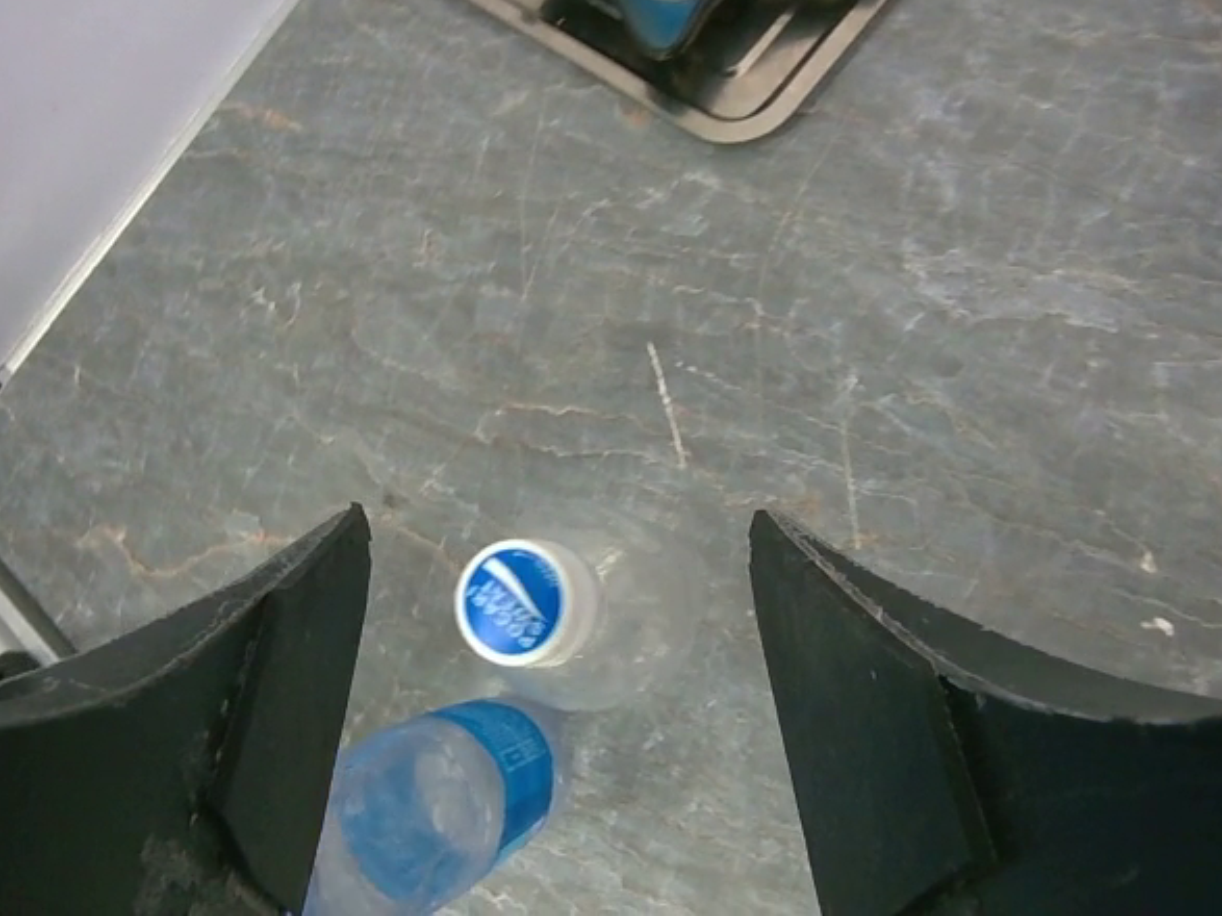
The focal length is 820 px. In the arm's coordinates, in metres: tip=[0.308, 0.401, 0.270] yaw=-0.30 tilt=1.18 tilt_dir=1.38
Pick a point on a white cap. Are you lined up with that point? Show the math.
White cap: at (525, 594)
Going straight down, the gripper lands at: (703, 615)
Gap right in the picture ~ -0.020 m
Gap up in the picture ~ -0.007 m (measured in the arm's xy plane; from this camera angle, the point appears above the landing spot)
Picture right, in the arm's axes = (cos(yaw), sin(yaw)) = (cos(-0.30), sin(-0.30)) = (0.955, -0.296)
Picture up, in the arm's axes = (-sin(yaw), cos(yaw)) = (0.296, 0.955)
Move = gap right * picture right + gap up * picture up = -0.020 * (0.955, -0.296) + (-0.007) * (0.296, 0.955) = (-0.021, -0.001) m
Target = tip + move = (0.308, 0.401) + (-0.021, -0.001) = (0.287, 0.400) m
Distance to move = sqrt((-0.021)**2 + (-0.001)**2) = 0.021 m
Lined up (within 0.02 m)? 0.021 >= 0.02, so no
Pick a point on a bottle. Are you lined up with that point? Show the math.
Bottle: at (434, 800)
Going straight down, the gripper lands at: (703, 615)
Gap right in the picture ~ -0.069 m
Gap up in the picture ~ -0.061 m
Picture right, in the arm's axes = (cos(yaw), sin(yaw)) = (cos(-0.30), sin(-0.30)) = (0.955, -0.296)
Picture up, in the arm's axes = (-sin(yaw), cos(yaw)) = (0.296, 0.955)
Move = gap right * picture right + gap up * picture up = -0.069 * (0.955, -0.296) + (-0.061) * (0.296, 0.955) = (-0.084, -0.038) m
Target = tip + move = (0.308, 0.401) + (-0.084, -0.038) = (0.224, 0.363) m
Distance to move = sqrt((-0.084)**2 + (-0.038)**2) = 0.092 m
Lined up (within 0.02 m)? 0.092 >= 0.02, so no
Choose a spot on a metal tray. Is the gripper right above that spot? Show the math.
Metal tray: at (779, 36)
Going straight down, the gripper lands at: (703, 615)
Gap right in the picture ~ 0.060 m
Gap up in the picture ~ 0.307 m
Picture right, in the arm's axes = (cos(yaw), sin(yaw)) = (cos(-0.30), sin(-0.30)) = (0.955, -0.296)
Picture up, in the arm's axes = (-sin(yaw), cos(yaw)) = (0.296, 0.955)
Move = gap right * picture right + gap up * picture up = 0.060 * (0.955, -0.296) + 0.307 * (0.296, 0.955) = (0.148, 0.275) m
Target = tip + move = (0.308, 0.401) + (0.148, 0.275) = (0.456, 0.676) m
Distance to move = sqrt(0.148**2 + 0.275**2) = 0.312 m
Lined up (within 0.02 m)? 0.312 >= 0.02, so no
